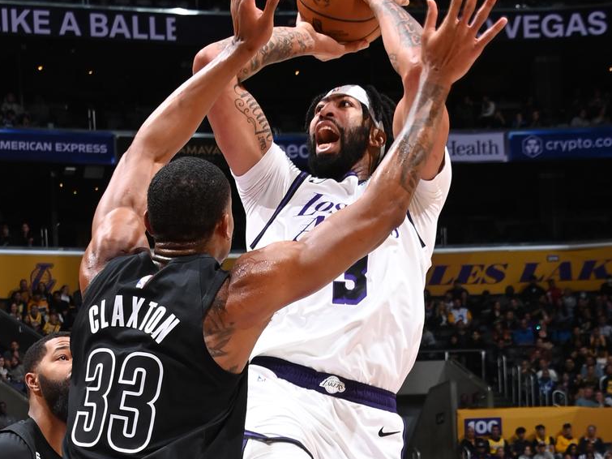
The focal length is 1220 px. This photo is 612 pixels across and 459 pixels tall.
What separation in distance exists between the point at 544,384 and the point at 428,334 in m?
3.02

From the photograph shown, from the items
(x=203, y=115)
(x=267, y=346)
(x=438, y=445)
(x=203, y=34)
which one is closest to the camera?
(x=203, y=115)

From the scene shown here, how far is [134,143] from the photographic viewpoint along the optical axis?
443 cm

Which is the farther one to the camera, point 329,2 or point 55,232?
point 55,232

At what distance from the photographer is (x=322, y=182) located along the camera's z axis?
5.89 meters

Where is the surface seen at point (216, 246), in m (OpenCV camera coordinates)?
(-0.28, 0.05, 3.75)

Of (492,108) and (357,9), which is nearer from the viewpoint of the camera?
(357,9)

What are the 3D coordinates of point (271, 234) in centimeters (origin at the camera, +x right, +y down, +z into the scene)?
(-16, 2, 571)

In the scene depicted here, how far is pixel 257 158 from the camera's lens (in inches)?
232

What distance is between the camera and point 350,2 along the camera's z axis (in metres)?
6.21

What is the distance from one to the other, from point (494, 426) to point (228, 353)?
67.8 ft

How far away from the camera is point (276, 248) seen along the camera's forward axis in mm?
3587

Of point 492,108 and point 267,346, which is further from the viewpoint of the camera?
point 492,108

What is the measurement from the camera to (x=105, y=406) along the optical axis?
3.50 m

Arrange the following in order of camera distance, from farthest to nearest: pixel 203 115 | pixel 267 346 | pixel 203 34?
pixel 203 34 > pixel 267 346 > pixel 203 115

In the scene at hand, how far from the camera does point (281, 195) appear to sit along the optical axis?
232 inches

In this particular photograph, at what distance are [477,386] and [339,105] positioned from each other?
2090 cm

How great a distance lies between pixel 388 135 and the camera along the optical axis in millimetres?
6246

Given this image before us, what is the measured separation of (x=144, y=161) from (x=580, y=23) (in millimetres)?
28128

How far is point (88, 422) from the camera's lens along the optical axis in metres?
3.53

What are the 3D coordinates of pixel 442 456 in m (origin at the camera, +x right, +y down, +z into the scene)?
(2.76, 4.58, 24.70)

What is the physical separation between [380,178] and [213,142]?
26.2m

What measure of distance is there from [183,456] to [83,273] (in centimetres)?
83
